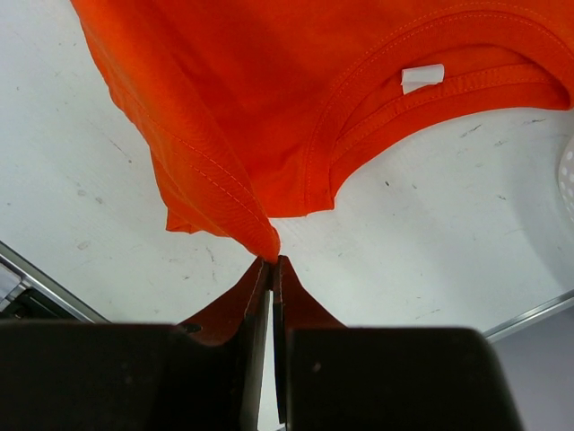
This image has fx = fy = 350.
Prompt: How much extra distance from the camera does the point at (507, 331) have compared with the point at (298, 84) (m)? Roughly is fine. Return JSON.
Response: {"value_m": 0.11}

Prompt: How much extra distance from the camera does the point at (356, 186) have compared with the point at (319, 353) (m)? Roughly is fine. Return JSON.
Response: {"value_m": 0.24}

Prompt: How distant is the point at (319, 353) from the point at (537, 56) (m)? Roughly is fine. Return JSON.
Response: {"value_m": 0.27}

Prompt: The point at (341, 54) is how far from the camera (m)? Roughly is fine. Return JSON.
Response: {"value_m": 0.23}

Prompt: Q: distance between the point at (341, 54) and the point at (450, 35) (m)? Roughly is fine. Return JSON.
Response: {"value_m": 0.07}

